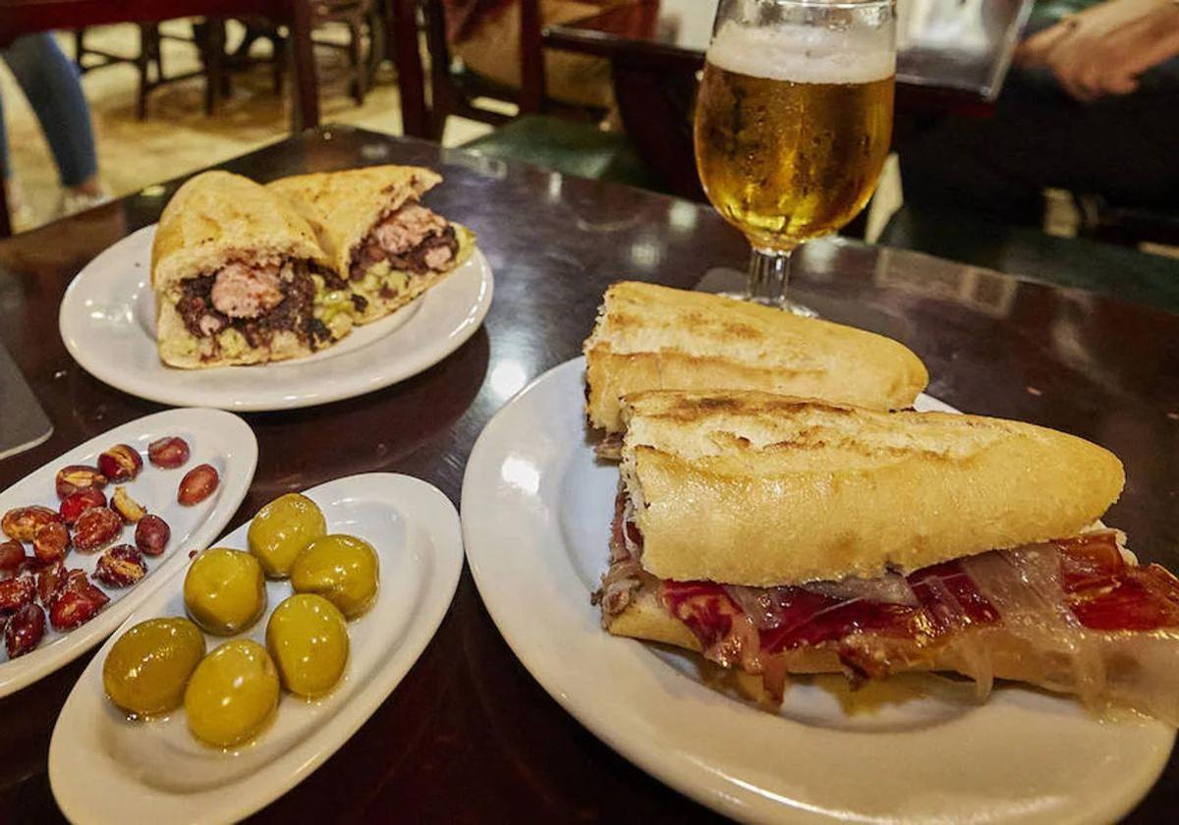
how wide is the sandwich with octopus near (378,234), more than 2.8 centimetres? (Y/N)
Y.
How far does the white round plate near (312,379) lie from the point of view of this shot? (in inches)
16.2
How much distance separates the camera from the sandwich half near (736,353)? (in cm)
38.5
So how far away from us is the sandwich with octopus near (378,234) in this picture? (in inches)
20.4
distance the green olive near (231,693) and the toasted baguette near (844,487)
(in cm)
16.6
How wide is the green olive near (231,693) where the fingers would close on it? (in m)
0.022
